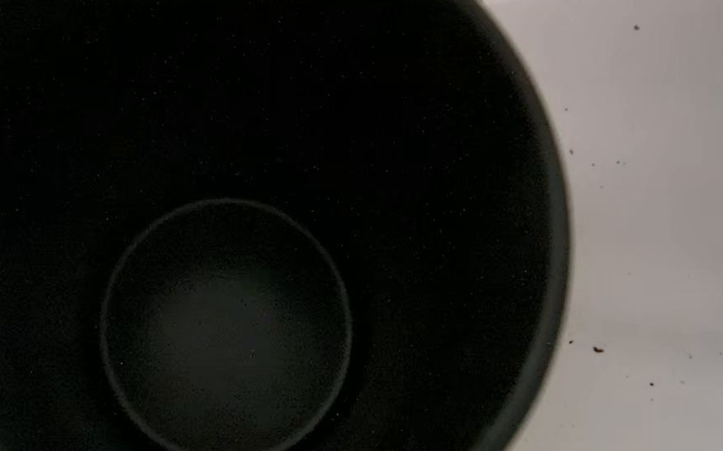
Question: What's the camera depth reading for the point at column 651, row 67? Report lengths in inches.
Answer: ~12.2 inches.

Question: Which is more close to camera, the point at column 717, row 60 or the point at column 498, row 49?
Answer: The point at column 498, row 49.

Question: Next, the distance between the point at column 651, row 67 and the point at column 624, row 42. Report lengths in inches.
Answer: ~0.7 inches.

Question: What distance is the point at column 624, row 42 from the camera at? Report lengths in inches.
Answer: ~12.5 inches.

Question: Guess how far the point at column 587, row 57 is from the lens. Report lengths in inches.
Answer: ~13.0 inches.

